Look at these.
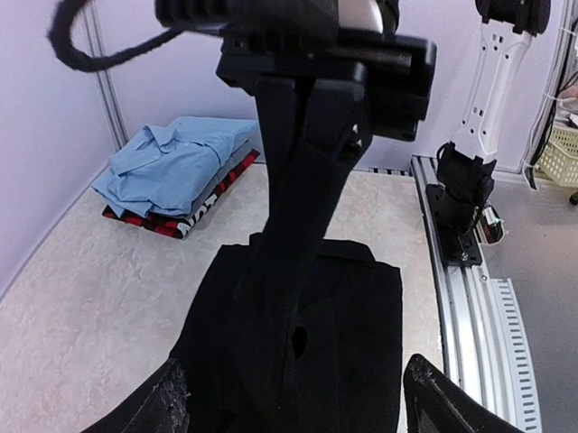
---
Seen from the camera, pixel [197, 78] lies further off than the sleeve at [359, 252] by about 183 millimetres.
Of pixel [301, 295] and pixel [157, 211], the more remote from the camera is pixel [157, 211].
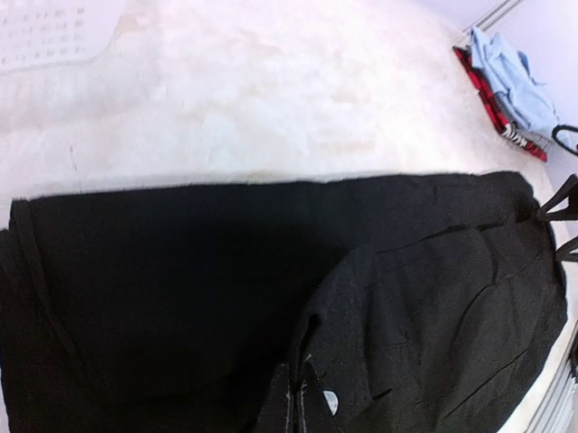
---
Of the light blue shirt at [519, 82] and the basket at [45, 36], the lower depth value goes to the basket.
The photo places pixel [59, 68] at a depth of 163 millimetres.
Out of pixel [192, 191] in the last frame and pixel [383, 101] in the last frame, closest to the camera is pixel [192, 191] in the last frame.
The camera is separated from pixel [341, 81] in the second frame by 286 millimetres.
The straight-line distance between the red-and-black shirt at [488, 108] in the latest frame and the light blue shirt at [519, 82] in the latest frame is 108 millimetres.
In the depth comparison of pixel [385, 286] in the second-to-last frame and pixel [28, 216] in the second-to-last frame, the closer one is pixel [385, 286] in the second-to-last frame.
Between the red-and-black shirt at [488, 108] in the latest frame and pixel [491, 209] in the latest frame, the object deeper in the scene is the red-and-black shirt at [488, 108] in the latest frame.
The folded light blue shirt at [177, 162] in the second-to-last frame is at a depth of 521 millimetres.
